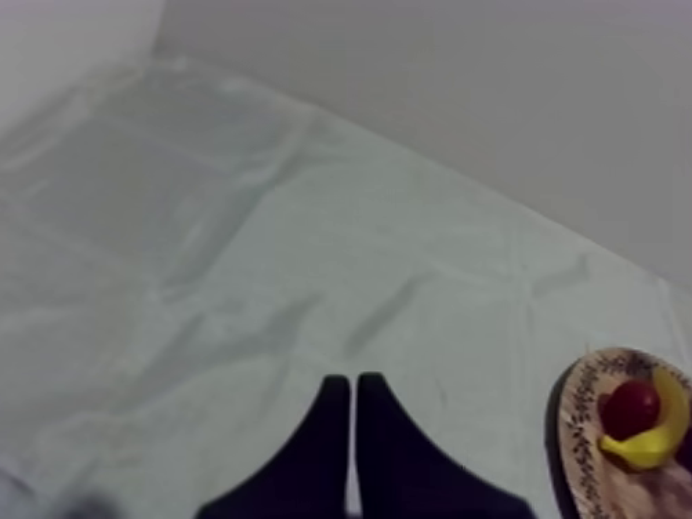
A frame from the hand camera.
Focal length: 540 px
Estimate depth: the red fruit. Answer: approx. 15.4 in
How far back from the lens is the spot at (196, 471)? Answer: approx. 10.8 in
